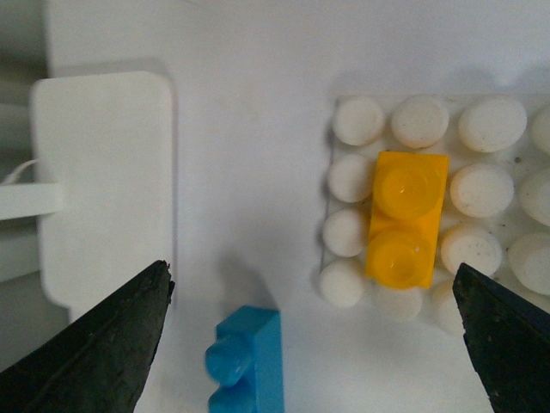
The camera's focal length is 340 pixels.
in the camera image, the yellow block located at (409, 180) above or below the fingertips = above
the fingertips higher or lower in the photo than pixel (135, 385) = higher
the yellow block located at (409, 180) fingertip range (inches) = 3.2
